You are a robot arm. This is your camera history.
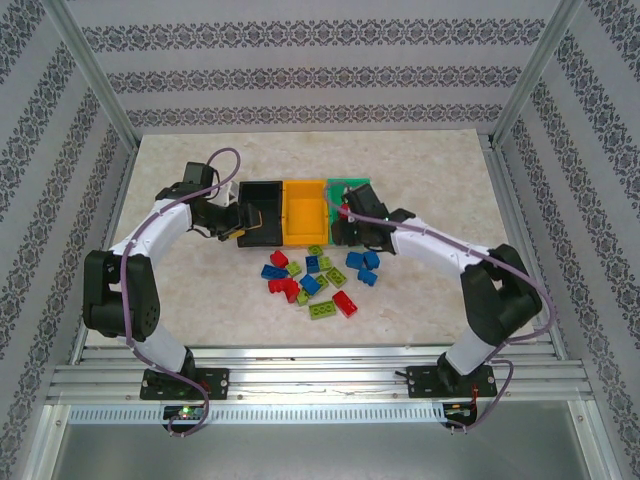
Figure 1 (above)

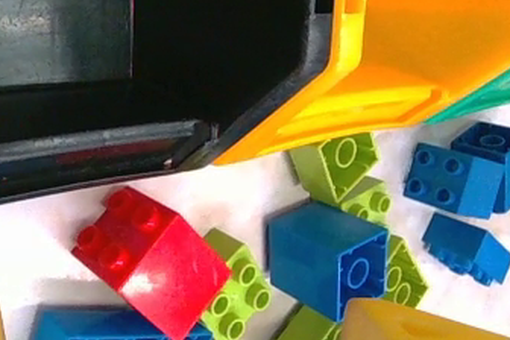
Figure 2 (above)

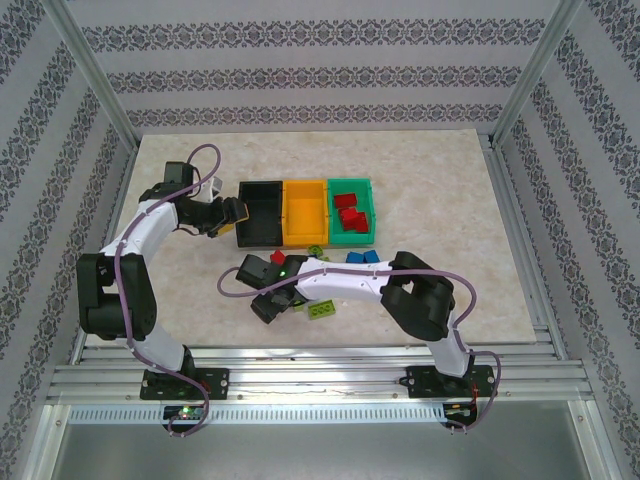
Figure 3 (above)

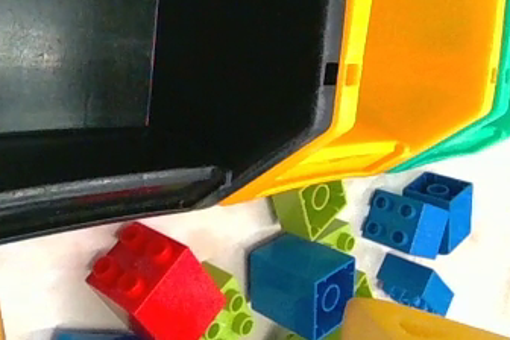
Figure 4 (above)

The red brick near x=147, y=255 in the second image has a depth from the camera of 19.0 centimetres.
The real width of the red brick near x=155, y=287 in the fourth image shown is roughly 3.4 centimetres.
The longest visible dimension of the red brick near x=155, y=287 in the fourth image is 4.9 centimetres.
